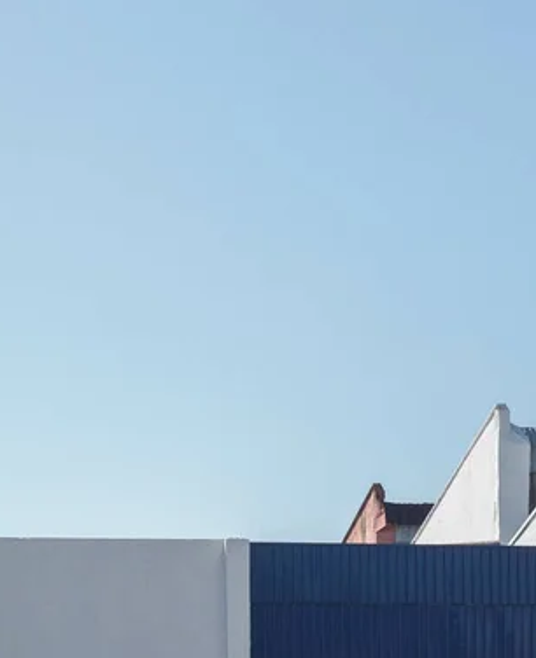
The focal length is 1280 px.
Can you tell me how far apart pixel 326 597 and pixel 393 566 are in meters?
0.58

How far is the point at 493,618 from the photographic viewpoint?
9978 mm

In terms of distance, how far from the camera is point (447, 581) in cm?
996

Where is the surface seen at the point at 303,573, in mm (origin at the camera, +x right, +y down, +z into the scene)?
(281, 1922, 9954)

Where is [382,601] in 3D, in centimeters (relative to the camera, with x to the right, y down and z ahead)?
(90, 215, 996)

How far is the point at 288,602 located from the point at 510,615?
178 centimetres

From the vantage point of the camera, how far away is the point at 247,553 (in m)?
9.87

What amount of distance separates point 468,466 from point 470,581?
11438 millimetres

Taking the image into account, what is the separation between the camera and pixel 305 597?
32.6 ft

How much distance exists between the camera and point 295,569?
9950mm

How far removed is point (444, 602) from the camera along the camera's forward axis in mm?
9955

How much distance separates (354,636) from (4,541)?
9.35 feet

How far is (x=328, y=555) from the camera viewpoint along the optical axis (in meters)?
9.95

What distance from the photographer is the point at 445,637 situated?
32.6 feet

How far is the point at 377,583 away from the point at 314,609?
538 millimetres

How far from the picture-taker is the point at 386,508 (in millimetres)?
30011

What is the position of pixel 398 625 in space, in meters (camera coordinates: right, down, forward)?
(1.03, 2.35, 9.96)

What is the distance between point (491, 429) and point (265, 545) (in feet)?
35.0
